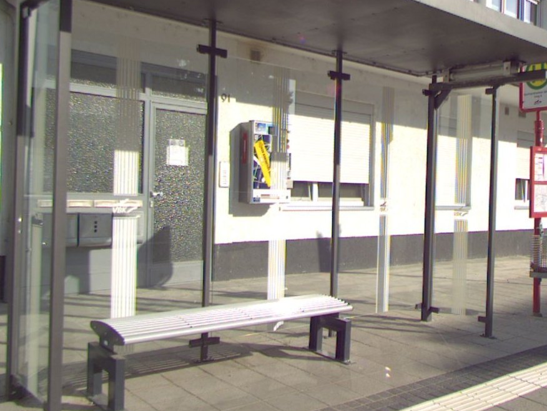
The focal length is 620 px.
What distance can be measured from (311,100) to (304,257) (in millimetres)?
2203

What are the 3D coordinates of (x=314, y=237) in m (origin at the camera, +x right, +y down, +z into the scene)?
(0.61, 0.45, 9.04)

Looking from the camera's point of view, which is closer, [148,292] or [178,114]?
[148,292]

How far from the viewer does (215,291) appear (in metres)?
7.07

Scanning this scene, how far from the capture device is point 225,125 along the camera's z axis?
26.0ft

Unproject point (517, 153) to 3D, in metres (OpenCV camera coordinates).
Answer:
(5.23, -1.07, 12.85)

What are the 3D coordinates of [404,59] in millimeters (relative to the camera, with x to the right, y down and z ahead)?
(1215, -1292, 5600)

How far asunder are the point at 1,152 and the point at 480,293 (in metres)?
5.59

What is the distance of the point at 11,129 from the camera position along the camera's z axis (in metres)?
6.25

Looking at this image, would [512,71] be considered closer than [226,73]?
Yes

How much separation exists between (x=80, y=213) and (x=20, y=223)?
0.60 m

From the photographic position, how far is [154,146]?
23.9ft

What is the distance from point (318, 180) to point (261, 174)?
5.65 ft

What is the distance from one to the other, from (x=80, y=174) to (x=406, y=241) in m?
5.79

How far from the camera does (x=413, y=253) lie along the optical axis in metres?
10.6

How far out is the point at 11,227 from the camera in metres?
6.23

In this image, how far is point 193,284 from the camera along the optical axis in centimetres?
751

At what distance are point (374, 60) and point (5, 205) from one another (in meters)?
3.82

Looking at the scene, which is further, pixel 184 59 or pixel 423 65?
pixel 184 59

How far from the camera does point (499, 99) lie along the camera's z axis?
556 cm

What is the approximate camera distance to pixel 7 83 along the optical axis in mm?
6246

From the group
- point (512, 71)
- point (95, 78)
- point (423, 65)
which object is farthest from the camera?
point (95, 78)

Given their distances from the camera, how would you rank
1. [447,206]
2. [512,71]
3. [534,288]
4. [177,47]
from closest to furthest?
[512,71], [177,47], [534,288], [447,206]
